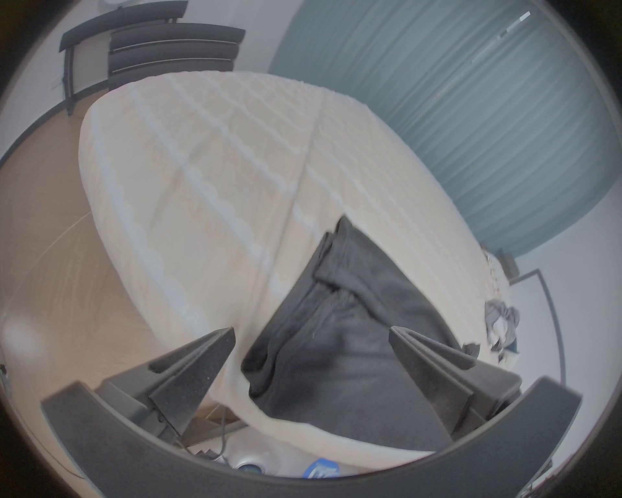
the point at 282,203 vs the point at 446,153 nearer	The point at 282,203.
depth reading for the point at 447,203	31.8 inches.
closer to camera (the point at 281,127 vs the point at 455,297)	The point at 281,127.
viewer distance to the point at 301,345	4.9 inches.
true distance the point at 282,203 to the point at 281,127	7.2 inches.
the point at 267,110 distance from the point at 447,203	41.5 inches.
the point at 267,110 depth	10.3 inches.
